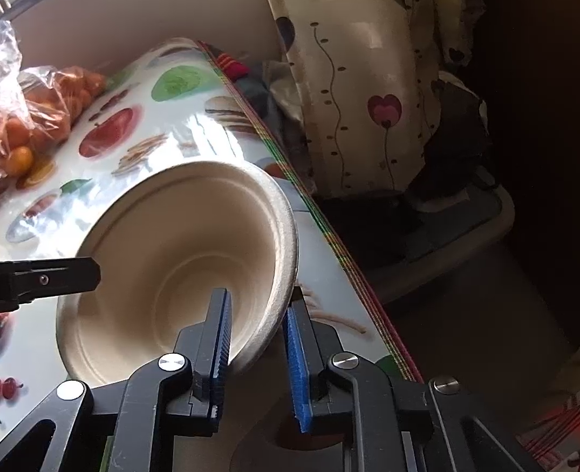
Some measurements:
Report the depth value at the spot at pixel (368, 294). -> 17.8 centimeters.
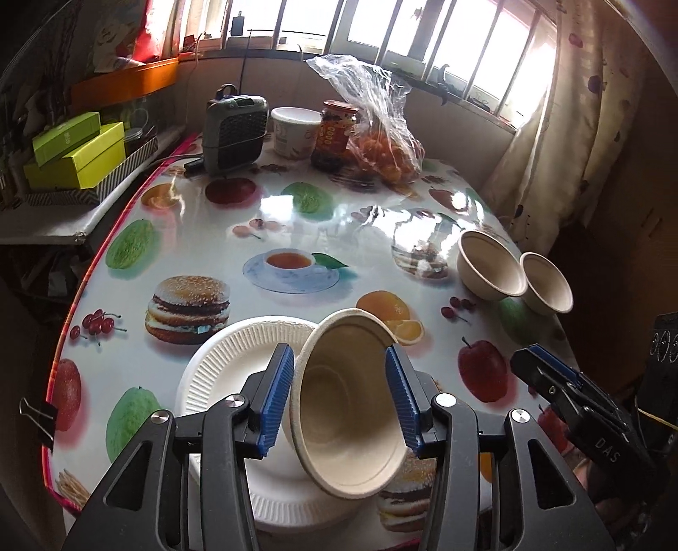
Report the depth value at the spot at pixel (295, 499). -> 14.8 centimeters.
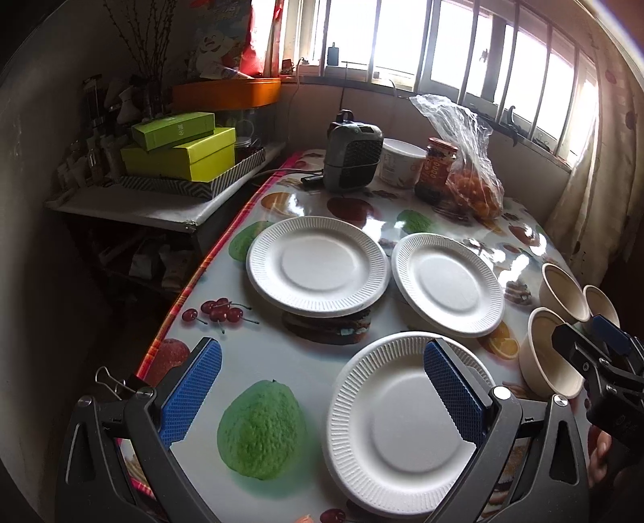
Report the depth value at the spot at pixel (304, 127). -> 66.5 centimeters.
